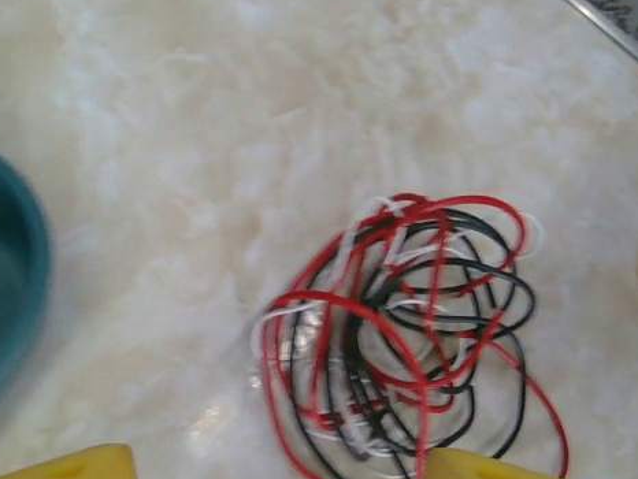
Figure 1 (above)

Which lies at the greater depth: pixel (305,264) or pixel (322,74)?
Pixel (322,74)
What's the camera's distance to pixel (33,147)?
256 mm
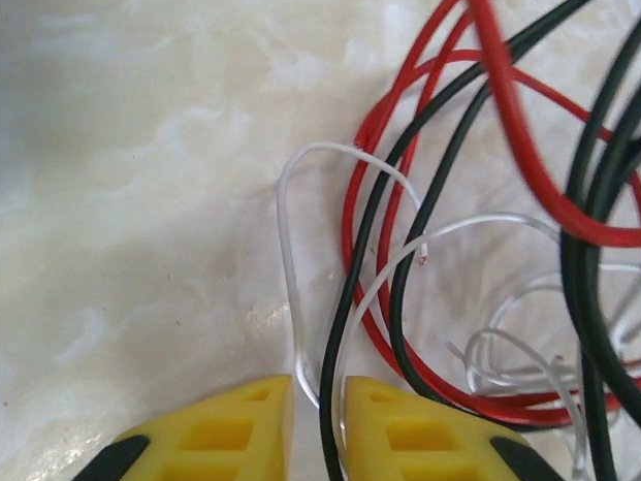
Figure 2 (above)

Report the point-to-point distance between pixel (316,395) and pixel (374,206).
53 mm
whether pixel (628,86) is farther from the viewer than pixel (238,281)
Yes
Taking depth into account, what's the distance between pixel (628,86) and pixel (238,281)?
198 mm
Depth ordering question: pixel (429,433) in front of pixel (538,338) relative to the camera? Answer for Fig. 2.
Yes
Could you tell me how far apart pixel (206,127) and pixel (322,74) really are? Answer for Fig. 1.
79 mm
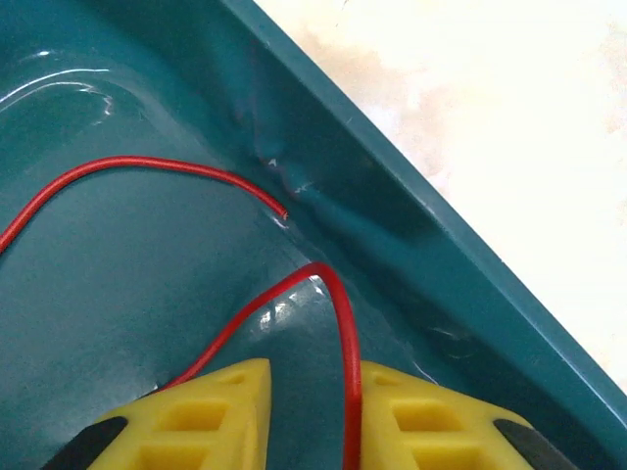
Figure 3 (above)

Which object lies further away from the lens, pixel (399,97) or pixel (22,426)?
Pixel (399,97)
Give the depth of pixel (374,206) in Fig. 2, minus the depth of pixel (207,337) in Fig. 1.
-131 mm
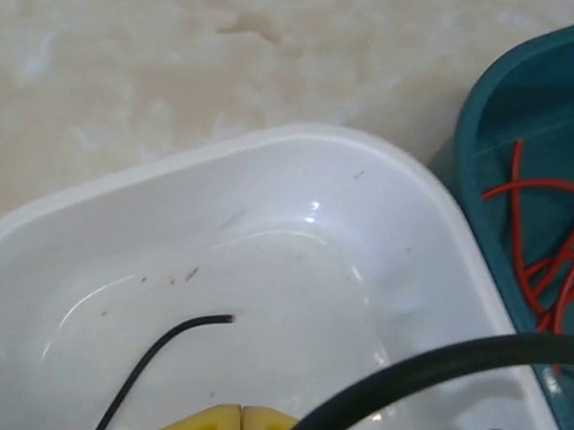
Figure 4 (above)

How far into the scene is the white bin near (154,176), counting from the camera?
152 mm
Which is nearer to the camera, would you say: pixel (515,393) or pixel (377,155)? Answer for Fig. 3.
Pixel (377,155)
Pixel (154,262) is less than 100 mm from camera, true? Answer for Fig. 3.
No
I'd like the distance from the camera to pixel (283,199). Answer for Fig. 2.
113 mm
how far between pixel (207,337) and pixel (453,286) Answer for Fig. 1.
128 mm
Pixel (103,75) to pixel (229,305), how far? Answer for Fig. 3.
88 mm
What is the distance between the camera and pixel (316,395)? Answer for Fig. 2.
101 mm
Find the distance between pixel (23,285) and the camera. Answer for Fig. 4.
161 mm
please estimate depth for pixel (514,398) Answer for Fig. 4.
156 mm
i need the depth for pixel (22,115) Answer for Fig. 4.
216 mm
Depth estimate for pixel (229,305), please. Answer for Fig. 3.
131 mm
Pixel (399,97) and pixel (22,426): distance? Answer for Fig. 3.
174 mm
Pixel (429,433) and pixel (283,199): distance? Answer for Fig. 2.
68 mm
